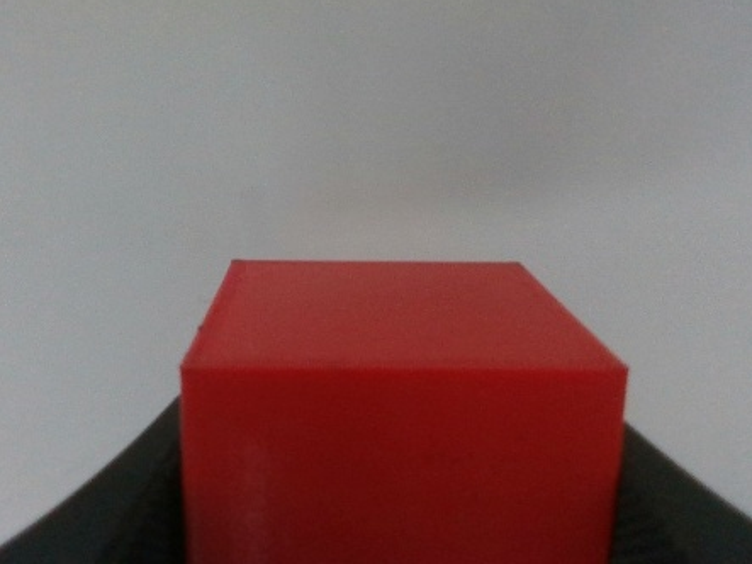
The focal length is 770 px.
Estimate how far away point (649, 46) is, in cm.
15.9
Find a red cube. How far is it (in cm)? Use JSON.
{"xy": [403, 401], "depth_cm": 8.1}
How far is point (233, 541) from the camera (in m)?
0.086
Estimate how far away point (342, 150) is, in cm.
16.5
